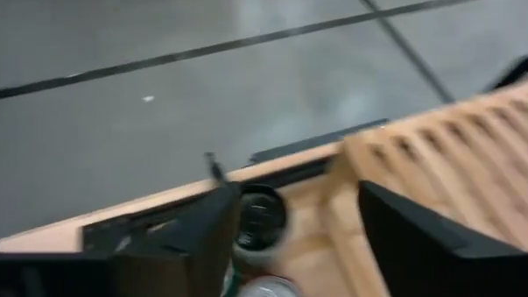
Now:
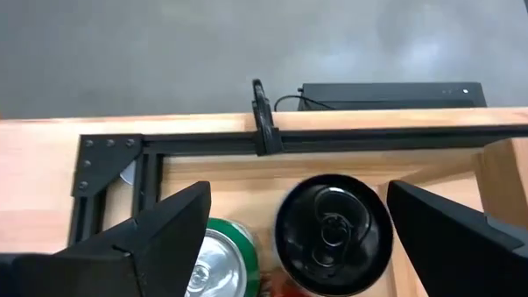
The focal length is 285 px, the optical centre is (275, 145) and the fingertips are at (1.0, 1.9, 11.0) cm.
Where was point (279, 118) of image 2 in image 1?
[235, 175]
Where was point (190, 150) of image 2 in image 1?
[169, 215]
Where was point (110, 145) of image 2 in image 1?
[107, 227]
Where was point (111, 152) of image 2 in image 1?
[108, 232]
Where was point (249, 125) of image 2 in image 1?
[212, 185]
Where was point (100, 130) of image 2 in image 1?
[96, 219]
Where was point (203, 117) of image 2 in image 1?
[175, 190]
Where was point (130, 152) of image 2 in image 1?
[122, 228]
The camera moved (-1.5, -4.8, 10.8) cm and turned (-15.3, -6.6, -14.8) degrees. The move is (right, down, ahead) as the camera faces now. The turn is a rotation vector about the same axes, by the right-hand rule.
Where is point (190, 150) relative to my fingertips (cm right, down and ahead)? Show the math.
Match in image 1: (169, 215)
Lens distortion: small
Without the rotation = (169, 215) rotated by (15.3, 6.6, 14.8) degrees = (202, 114)
Disparity in y = 114 - 150 = -36 px
Pixels from centre = 114 - 145 = -31 px
Depth = (focal length * move down - pixels from centre * move ahead) / disparity = (285 * (-4.8) - (-31) * 10.8) / (-36) = (-1368 - (-334.8)) / (-36) = -1033.2 / (-36) = 28.7 cm
Right of the camera = (x - centre x) * depth / focal length = (190 - 275) * 28.7 / 285 = -8.6 cm
Down from the camera = (y - centre y) * depth / focal length = (150 - 145) * 28.7 / 285 = 0.5 cm
Offset = (right, down, depth) - fingertips = (-8.6, 0.5, 28.7) - (1.0, 1.9, 11.0) = (-9.6, -1.4, 17.7) cm
Would closing now pinch that exact spot? no
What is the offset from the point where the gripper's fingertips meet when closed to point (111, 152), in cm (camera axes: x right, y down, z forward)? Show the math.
Match in image 1: (108, 232)
Lens distortion: small
Without the rotation = (108, 232) rotated by (15.3, 6.6, 14.8) degrees = (147, 114)
Disparity in y = 114 - 152 = -38 px
Pixels from centre = 114 - 145 = -31 px
Depth = (focal length * move down - pixels from centre * move ahead) / disparity = (285 * (-4.8) - (-31) * 10.8) / (-38) = (-1368 - (-334.8)) / (-38) = -1033.2 / (-38) = 27.2 cm
Right of the camera ~ -15.9 cm
Down from the camera ~ 0.7 cm
Offset = (right, down, depth) - fingertips = (-15.9, 0.7, 27.2) - (1.0, 1.9, 11.0) = (-16.9, -1.2, 16.2) cm
Would closing now pinch that exact spot? no
